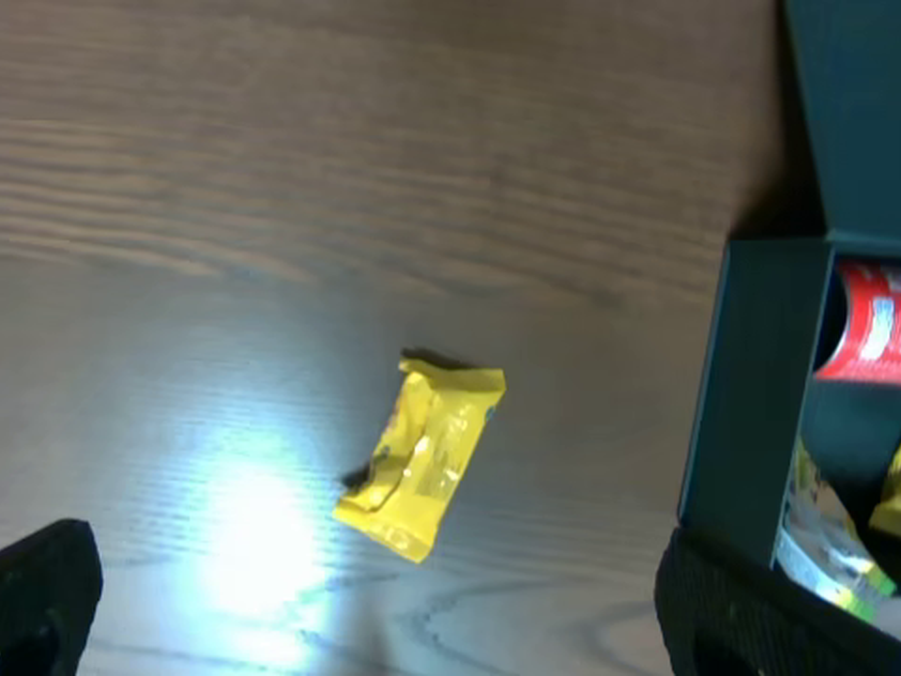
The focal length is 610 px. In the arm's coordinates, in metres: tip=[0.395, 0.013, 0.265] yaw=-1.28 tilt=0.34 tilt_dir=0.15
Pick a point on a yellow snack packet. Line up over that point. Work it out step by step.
Yellow snack packet: at (393, 507)
Spot straight below the gripper: (350, 339)
Gap right in the image ≈ 0.024 m
Gap up in the image ≈ -0.094 m
Image right, in the arm's axes = (cos(yaw), sin(yaw)) = (cos(-1.28), sin(-1.28)) = (0.287, -0.958)
Image up, in the arm's axes = (-sin(yaw), cos(yaw)) = (0.958, 0.287)
Move = gap right × image right + gap up × image up = 0.024 × (0.287, -0.958) + (-0.094) × (0.958, 0.287) = (-0.083, -0.050) m
New position = tip + move = (0.395, 0.013) + (-0.083, -0.050) = (0.312, -0.037) m
Distance to move = √((-0.083)² + (-0.050)²) = 0.097 m
Already lined up (within 0.02 m)? 0.097 ≥ 0.02, so no
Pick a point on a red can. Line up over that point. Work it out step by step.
Red can: at (898, 316)
Spot straight below the gripper: (350, 339)
Gap right in the image ≈ 0.274 m
Gap up in the image ≈ 0.022 m
Image right, in the arm's axes = (cos(yaw), sin(yaw)) = (cos(-1.28), sin(-1.28)) = (0.287, -0.958)
Image up, in the arm's axes = (-sin(yaw), cos(yaw)) = (0.958, 0.287)
Move = gap right × image right + gap up × image up = 0.274 × (0.287, -0.958) + 0.022 × (0.958, 0.287) = (0.100, -0.256) m
New position = tip + move = (0.395, 0.013) + (0.100, -0.256) = (0.495, -0.243) m
Distance to move = √(0.100² + (-0.256)²) = 0.275 m
Already lined up (within 0.02 m)? 0.275 ≥ 0.02, so no
